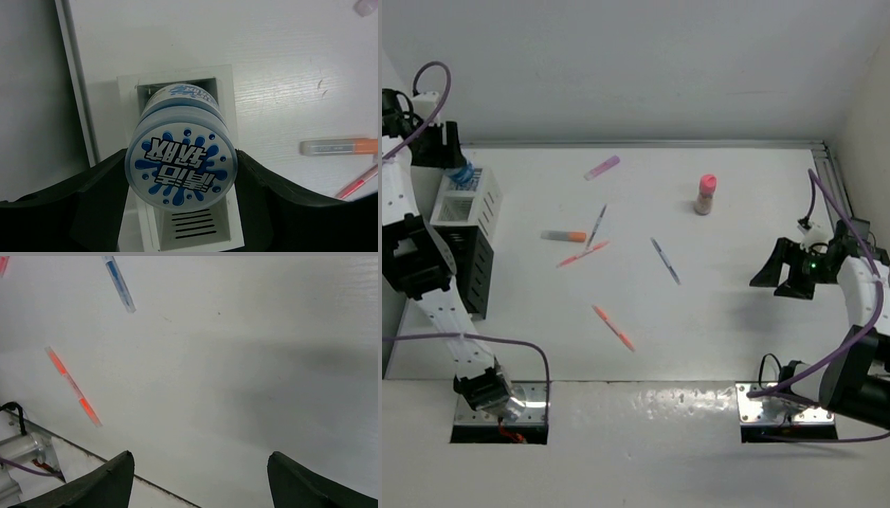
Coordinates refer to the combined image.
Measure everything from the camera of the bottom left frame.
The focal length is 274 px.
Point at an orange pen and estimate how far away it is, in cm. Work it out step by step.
Pixel: (72, 385)
Edge pixels: (47, 347), (99, 425)
Size in the image = sqrt((99 - 47)^2 + (425 - 347)^2) = 94 px
Actual size ≈ 15.1 cm
Distance = focal length * actual size / size in the image = 274 * 15.1 / 94 = 44.0 cm
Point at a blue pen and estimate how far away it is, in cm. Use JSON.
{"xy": [116, 277], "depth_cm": 28.8}
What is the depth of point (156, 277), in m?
0.258
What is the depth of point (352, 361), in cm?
18.8
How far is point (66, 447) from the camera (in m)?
0.526
